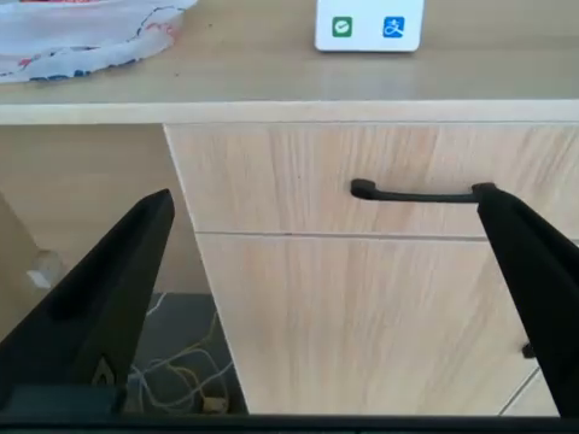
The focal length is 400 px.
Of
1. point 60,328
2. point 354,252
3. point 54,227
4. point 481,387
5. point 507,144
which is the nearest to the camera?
point 60,328

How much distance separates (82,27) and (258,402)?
64.9cm

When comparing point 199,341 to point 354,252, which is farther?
point 199,341

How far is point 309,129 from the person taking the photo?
0.328 metres

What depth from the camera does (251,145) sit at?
0.342 meters

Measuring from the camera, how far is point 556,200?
0.380 meters

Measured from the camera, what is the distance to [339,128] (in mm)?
326

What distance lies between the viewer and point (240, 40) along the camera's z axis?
407 mm

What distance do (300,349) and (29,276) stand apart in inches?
40.76

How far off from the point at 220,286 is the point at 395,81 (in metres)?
0.309

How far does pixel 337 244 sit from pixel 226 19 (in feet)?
0.940

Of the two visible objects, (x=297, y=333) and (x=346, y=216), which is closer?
(x=346, y=216)

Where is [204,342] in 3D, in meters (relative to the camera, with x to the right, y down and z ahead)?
(-0.254, 0.380, 1.194)

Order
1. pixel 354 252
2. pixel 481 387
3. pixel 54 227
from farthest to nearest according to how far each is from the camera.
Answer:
pixel 54 227 > pixel 481 387 > pixel 354 252

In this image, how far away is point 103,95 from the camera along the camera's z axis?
1.091 feet

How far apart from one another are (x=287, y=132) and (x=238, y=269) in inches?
7.81

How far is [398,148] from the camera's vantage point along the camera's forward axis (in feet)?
1.116

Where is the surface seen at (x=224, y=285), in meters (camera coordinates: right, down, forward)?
(-0.078, 0.084, 0.486)

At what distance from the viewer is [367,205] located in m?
0.390

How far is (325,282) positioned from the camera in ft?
1.559

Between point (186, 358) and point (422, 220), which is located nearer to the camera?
point (422, 220)

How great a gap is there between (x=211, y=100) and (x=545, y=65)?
29.8 cm

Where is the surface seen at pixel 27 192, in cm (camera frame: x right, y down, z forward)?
(-68.6, -6.5, 104.3)
